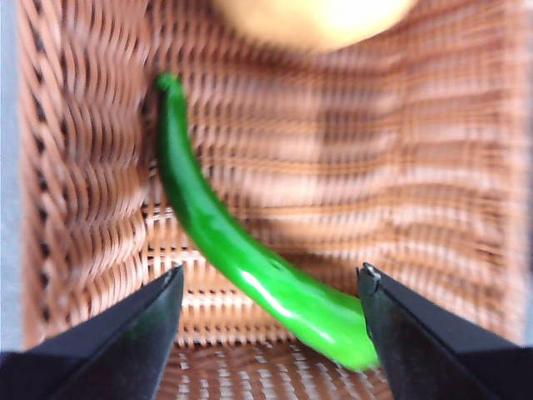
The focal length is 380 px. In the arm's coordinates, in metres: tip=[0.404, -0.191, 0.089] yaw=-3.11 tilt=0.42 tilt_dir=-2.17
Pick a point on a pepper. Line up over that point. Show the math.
Pepper: pixel (325, 317)
Going straight down, the gripper lands at: (250, 257)
Offset right in the picture ≈ 0.034 m
Offset up in the picture ≈ -0.028 m
Picture right, in the arm's axes = (cos(yaw), sin(yaw)) = (cos(-3.11), sin(-3.11)) = (-1.000, -0.032)
Picture up, in the arm's axes = (-sin(yaw), cos(yaw)) = (0.032, -1.000)
Move = offset right × picture right + offset up × picture up = 0.034 × (-1.000, -0.032) + (-0.028) × (0.032, -1.000) = (-0.035, 0.027) m
New position = tip + move = (0.404, -0.191) + (-0.035, 0.027) = (0.369, -0.164) m
Distance to move = √((-0.035)² + 0.027²) = 0.044 m
Lined up to begin with (within 0.02 m)? 0.044 ≥ 0.02, so no
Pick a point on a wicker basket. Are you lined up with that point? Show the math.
Wicker basket: pixel (378, 150)
Going straight down, the gripper lands at: (250, 257)
Offset right in the picture ≈ 0.081 m
Offset up in the picture ≈ 0.053 m
Picture right, in the arm's axes = (cos(yaw), sin(yaw)) = (cos(-3.11), sin(-3.11)) = (-1.000, -0.032)
Picture up, in the arm's axes = (-sin(yaw), cos(yaw)) = (0.032, -1.000)
Move = offset right × picture right + offset up × picture up = 0.081 × (-1.000, -0.032) + 0.053 × (0.032, -1.000) = (-0.079, -0.056) m
New position = tip + move = (0.404, -0.191) + (-0.079, -0.056) = (0.325, -0.247) m
Distance to move = √((-0.079)² + (-0.056)²) = 0.097 m
Lined up (within 0.02 m)? 0.097 ≥ 0.02, so no
